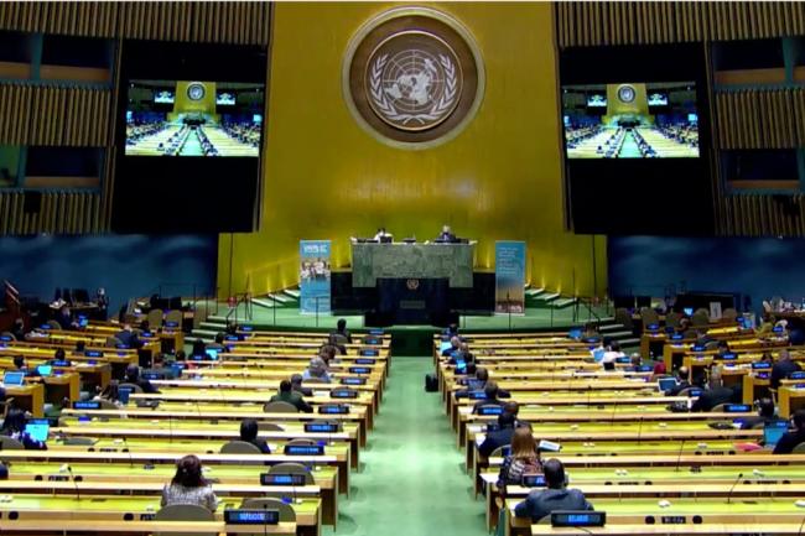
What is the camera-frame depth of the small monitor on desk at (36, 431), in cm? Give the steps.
Edge pixels: (23, 432), (49, 432)
Actual size across the line of sight ~ 22.4 cm
Apparent size = 49 - 23 = 26 px
Focal length ~ 910 px
Depth = focal length * actual size / apparent size = 910 * 22.4 / 26 = 784.0 cm
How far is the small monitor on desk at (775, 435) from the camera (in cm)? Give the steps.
Edge pixels: (786, 421), (765, 447)
Actual size across the line of sight ~ 28.1 cm
Apparent size = sqrt((786 - 765)**2 + (447 - 421)**2) = 33 px
Depth = focal length * actual size / apparent size = 910 * 28.1 / 33 = 774.9 cm
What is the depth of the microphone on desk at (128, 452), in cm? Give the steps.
Edge pixels: (123, 436), (128, 464)
Actual size across the line of sight ~ 22.5 cm
Apparent size = sqrt((128 - 123)**2 + (464 - 436)**2) = 28 px
Depth = focal length * actual size / apparent size = 910 * 22.5 / 28 = 731.2 cm
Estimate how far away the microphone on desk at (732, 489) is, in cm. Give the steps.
Edge pixels: (743, 473), (726, 501)
Actual size across the line of sight ~ 21.3 cm
Apparent size = sqrt((743 - 726)**2 + (501 - 473)**2) = 33 px
Depth = focal length * actual size / apparent size = 910 * 21.3 / 33 = 587.4 cm
